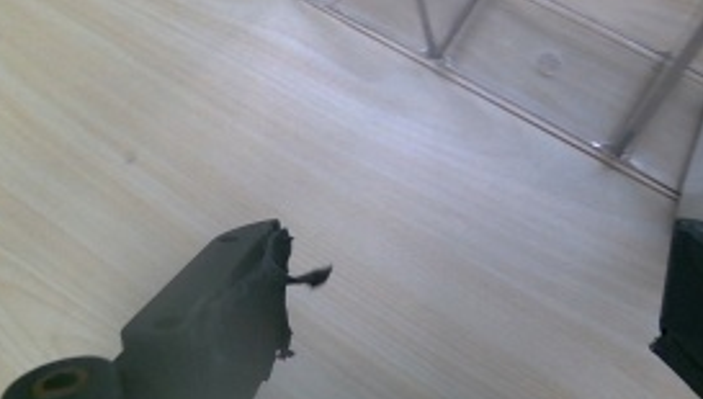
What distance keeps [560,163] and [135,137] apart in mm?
183

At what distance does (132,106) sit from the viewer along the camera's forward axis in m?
0.265

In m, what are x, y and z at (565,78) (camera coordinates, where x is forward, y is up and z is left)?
(0.213, 0.048, -0.084)

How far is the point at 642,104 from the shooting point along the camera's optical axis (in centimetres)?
20.3

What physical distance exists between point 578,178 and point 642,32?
0.064m

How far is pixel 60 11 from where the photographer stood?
28.8 centimetres

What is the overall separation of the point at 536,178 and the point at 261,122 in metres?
0.117

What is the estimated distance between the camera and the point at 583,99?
0.209m

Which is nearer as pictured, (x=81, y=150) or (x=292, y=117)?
(x=292, y=117)

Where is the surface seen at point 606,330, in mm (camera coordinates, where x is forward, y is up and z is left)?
(191, -48, -92)

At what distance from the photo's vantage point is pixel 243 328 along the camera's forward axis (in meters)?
0.081

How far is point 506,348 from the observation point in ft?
0.653

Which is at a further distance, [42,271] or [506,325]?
[42,271]

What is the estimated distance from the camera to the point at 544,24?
0.219 m

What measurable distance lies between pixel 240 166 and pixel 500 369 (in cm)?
13.4

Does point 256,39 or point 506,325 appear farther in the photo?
point 256,39

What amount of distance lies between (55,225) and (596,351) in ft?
0.764

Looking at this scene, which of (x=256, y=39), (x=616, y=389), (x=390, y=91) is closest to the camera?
(x=616, y=389)

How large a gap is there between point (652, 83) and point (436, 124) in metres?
0.085

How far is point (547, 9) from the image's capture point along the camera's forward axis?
0.220 meters

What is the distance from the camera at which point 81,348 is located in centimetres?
24.7

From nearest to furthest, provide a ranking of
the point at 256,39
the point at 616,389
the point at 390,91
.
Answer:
the point at 616,389, the point at 390,91, the point at 256,39

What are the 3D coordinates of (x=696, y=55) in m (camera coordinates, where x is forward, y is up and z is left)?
(0.201, 0.056, -0.132)
